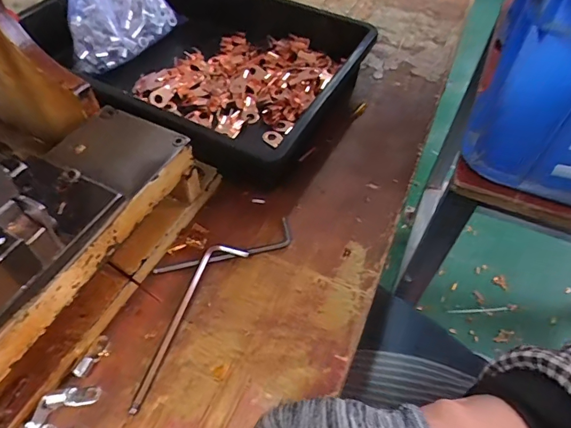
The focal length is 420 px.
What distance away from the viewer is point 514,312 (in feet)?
3.588

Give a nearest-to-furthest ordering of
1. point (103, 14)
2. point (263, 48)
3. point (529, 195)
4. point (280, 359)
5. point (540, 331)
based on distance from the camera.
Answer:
point (280, 359) < point (529, 195) < point (103, 14) < point (263, 48) < point (540, 331)

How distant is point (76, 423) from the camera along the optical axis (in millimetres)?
285

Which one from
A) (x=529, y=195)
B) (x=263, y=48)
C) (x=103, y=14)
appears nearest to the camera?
(x=529, y=195)

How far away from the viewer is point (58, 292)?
263mm

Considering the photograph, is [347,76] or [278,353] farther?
[347,76]

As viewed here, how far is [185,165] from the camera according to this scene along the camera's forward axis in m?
0.345

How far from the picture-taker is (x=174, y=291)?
344mm

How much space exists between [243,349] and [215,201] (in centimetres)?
14.4

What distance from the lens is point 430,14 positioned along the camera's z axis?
643 mm

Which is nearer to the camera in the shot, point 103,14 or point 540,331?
point 103,14

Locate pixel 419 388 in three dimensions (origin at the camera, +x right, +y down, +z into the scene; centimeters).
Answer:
(15.1, 19.6, 47.8)

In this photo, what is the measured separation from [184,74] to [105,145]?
0.220 meters

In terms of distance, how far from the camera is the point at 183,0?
1.954 ft

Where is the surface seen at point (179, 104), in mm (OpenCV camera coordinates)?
(-122, -125, 486)

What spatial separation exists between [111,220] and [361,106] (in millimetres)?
316

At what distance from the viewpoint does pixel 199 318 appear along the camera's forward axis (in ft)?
1.091

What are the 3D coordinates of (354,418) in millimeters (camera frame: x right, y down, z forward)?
(39, 116, 240)

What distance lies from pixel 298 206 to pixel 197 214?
0.306ft

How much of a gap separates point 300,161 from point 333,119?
60mm

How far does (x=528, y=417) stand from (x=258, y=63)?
1.463 feet

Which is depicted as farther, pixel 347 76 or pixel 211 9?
pixel 211 9

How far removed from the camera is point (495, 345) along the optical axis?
3.389 ft
